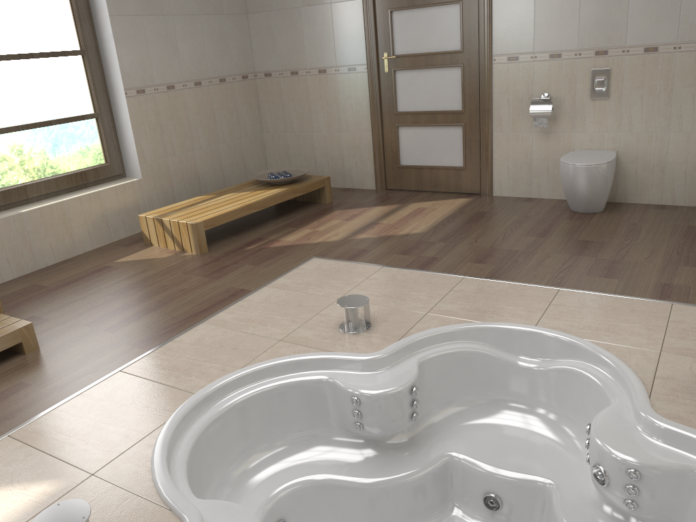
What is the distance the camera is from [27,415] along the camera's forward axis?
232cm

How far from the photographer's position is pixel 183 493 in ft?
6.24

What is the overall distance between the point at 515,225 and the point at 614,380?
1912 mm

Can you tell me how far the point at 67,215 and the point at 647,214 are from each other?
155 inches

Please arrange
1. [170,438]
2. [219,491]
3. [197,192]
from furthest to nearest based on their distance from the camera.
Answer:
[197,192], [219,491], [170,438]

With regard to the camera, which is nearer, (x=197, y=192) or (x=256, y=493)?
(x=256, y=493)

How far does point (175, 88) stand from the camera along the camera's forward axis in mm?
4853

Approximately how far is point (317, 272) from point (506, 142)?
2024 mm

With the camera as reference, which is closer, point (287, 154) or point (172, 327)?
point (172, 327)

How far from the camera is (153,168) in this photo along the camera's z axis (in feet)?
15.6

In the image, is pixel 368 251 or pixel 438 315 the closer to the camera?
pixel 438 315

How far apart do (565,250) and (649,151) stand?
1219 millimetres

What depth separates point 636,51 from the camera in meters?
3.98

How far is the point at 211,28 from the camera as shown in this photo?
512cm

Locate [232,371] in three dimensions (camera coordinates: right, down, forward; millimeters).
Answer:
(-483, 460, 2513)

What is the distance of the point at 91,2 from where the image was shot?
433 centimetres

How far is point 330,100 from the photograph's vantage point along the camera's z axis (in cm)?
532

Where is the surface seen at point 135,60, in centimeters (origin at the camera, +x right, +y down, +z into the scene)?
(-159, -150, 451)

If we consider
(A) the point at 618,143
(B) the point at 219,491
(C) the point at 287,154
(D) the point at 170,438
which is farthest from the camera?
(C) the point at 287,154

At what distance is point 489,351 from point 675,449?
0.88 meters

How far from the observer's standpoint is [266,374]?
8.22ft

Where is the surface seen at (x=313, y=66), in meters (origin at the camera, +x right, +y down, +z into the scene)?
(-0.30, -1.71, 5.29)

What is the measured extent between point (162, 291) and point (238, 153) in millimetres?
2406
